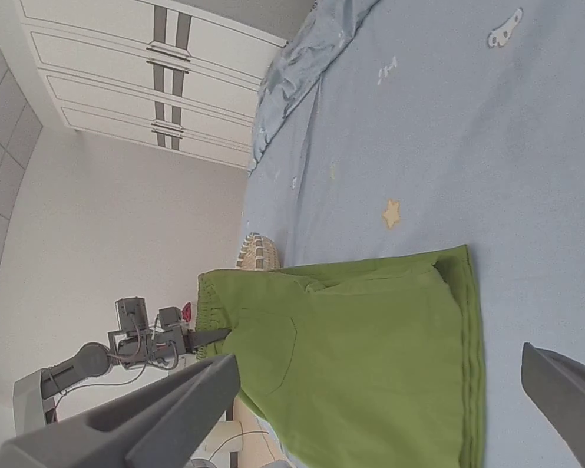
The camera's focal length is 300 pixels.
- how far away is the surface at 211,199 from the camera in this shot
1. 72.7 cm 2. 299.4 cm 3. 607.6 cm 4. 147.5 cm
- 2.
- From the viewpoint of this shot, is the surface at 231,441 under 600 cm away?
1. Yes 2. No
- 1.
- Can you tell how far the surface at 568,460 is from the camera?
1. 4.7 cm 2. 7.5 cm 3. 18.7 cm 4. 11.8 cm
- 4.
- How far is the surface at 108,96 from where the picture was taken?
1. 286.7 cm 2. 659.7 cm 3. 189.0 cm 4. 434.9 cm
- 3.
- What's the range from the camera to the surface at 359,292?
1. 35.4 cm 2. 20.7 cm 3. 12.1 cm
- 1.
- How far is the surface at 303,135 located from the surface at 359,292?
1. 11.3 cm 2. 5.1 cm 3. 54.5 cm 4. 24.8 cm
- 3.
